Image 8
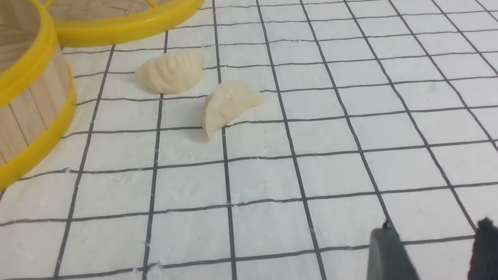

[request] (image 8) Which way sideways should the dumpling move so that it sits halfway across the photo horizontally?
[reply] Right
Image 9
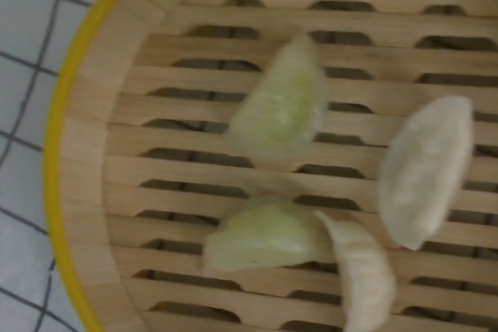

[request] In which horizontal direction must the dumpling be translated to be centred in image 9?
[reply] Left
